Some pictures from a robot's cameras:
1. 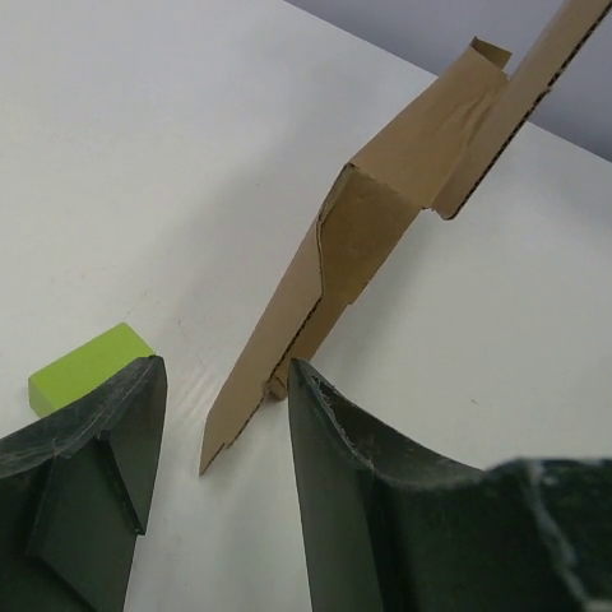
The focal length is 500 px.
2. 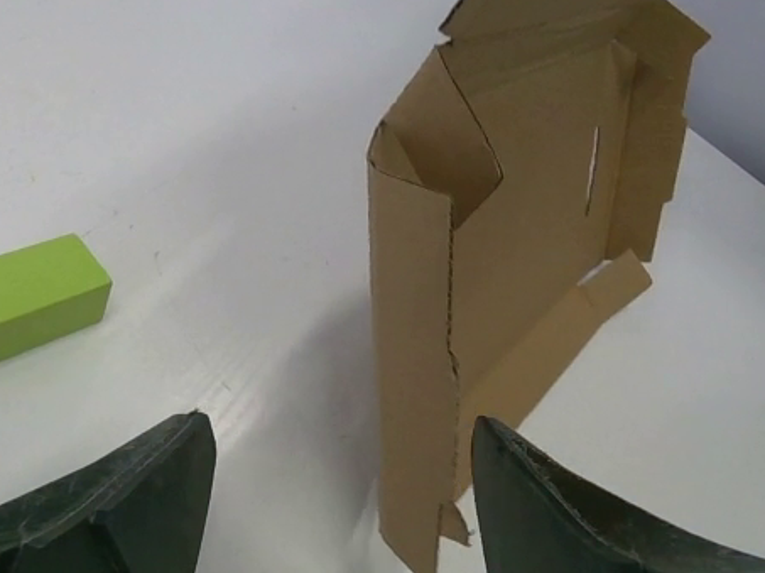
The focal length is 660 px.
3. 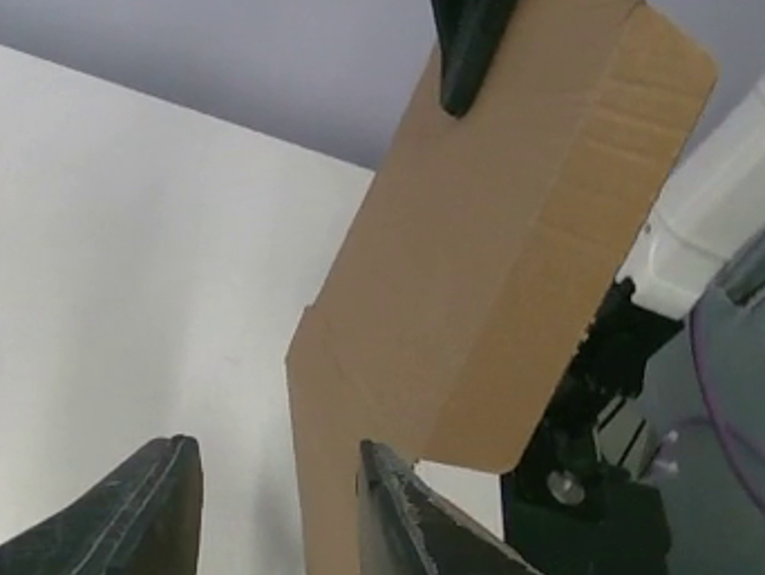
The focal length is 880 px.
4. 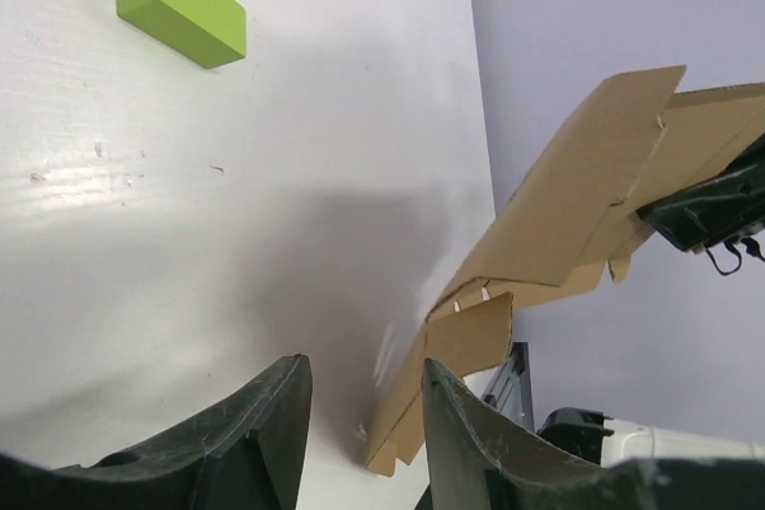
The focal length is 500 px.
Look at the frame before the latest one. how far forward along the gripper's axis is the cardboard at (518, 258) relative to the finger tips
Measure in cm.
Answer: about 7.5 cm
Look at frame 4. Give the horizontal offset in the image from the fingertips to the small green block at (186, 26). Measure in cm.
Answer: 8.1 cm to the left
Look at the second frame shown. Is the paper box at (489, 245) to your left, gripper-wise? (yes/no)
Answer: no
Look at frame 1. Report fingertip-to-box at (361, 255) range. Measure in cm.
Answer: about 6.7 cm
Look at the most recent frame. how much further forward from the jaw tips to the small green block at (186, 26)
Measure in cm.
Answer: about 14.4 cm
